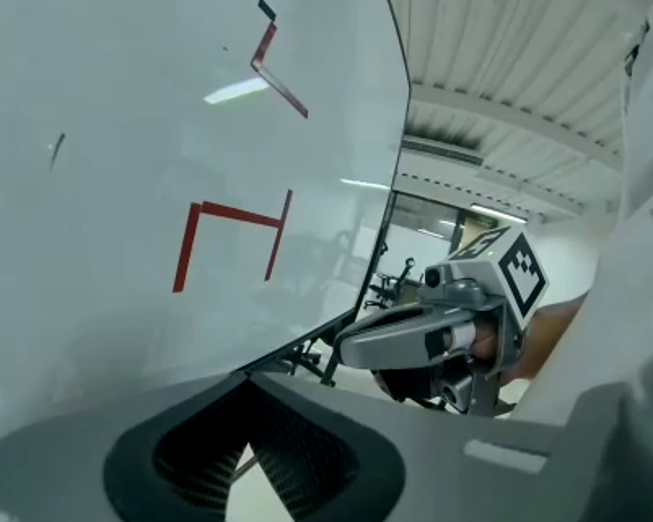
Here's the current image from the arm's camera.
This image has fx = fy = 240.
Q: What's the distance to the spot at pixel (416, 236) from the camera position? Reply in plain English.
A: Roughly 4516 millimeters.
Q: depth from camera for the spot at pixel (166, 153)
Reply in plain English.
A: Close to 140 millimeters.
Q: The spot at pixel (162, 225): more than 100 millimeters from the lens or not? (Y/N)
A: Y
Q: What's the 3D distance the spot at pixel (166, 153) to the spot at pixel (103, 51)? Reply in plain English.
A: Roughly 81 millimeters in a straight line.
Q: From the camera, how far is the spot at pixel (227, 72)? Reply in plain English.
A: I'd estimate 163 millimeters.
